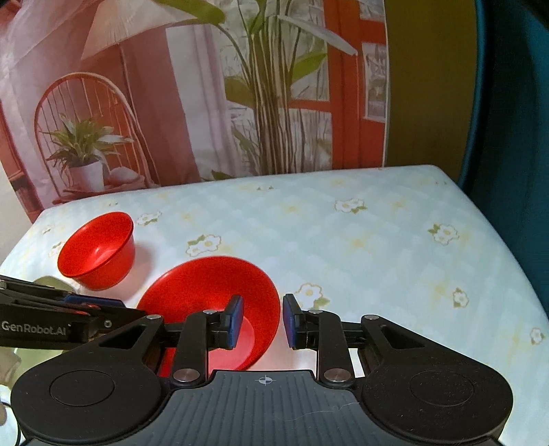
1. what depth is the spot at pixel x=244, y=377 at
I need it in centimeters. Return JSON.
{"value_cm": 5.7}
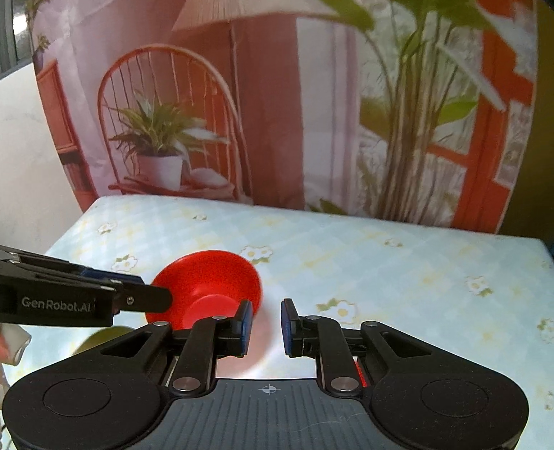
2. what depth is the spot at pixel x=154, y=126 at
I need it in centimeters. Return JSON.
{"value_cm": 51.9}
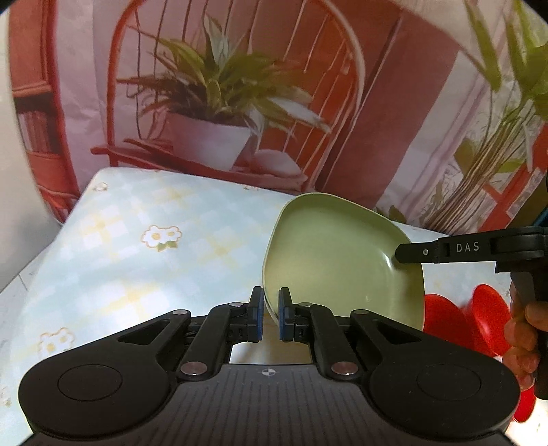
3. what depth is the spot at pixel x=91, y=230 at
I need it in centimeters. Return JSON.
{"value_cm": 25.8}
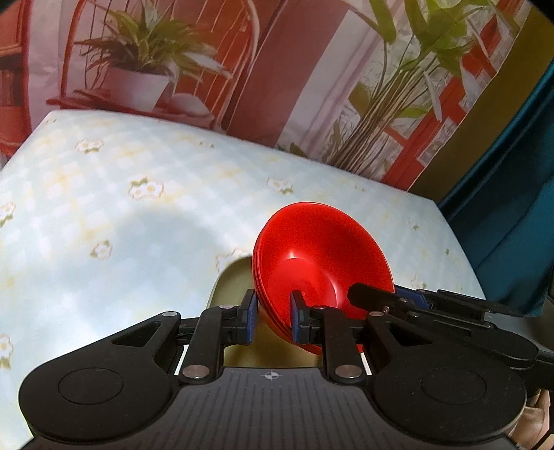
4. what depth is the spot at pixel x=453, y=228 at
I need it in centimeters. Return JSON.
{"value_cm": 66.1}
